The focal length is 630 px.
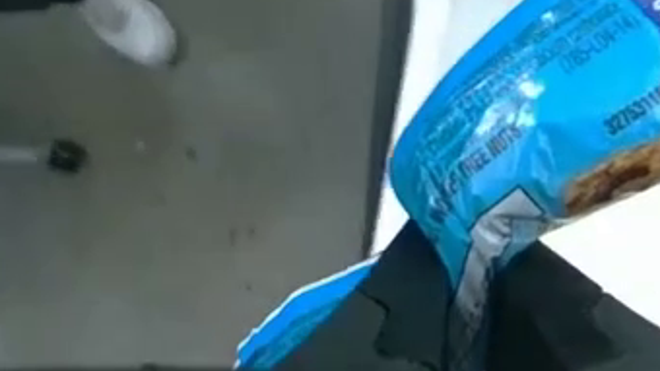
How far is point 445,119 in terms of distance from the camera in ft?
0.277

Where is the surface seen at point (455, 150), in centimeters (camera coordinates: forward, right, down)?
(8.2, 1.7, -0.5)

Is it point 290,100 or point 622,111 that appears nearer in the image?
point 622,111

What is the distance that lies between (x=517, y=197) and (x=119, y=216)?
1197mm

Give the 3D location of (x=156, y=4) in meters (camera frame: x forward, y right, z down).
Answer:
(1.127, -0.302, -0.320)

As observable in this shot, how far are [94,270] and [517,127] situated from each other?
49.28 inches

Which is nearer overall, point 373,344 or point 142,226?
point 373,344

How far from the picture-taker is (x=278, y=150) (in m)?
1.080

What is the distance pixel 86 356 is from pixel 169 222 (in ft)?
1.035

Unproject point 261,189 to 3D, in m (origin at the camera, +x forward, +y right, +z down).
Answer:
(1.099, -0.113, 0.004)

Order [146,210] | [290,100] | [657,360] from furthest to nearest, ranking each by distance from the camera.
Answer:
[146,210] > [290,100] > [657,360]

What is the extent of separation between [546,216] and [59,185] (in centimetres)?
127.6

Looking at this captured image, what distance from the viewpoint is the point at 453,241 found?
0.264 feet

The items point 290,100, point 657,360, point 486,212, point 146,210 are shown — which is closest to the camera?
point 657,360

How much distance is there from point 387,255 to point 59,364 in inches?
52.85

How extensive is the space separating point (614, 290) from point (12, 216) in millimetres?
1260

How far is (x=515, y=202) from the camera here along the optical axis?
0.077 meters

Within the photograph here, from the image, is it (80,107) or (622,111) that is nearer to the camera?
(622,111)

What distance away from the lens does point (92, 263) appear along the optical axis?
4.046 ft

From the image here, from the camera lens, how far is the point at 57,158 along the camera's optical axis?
48.49 inches

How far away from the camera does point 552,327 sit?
66 mm

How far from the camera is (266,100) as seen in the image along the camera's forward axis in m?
1.078

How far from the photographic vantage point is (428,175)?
0.085 metres
